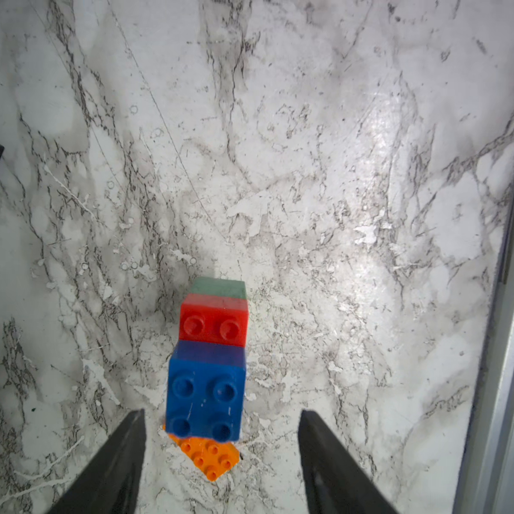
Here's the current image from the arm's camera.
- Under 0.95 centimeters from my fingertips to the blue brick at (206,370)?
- no
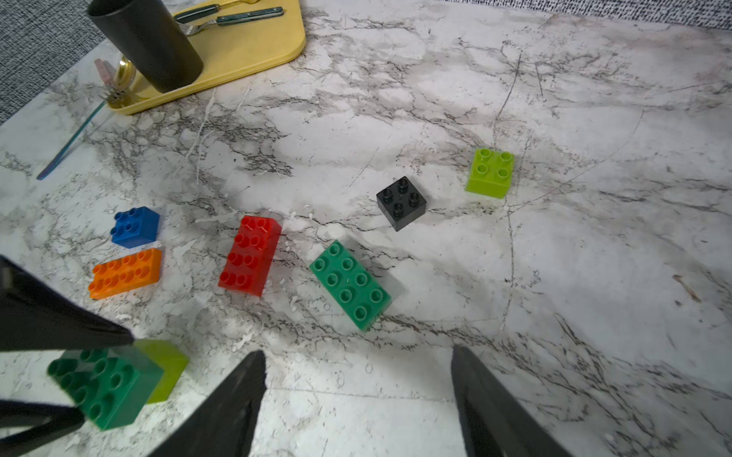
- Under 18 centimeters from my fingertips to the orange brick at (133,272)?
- no
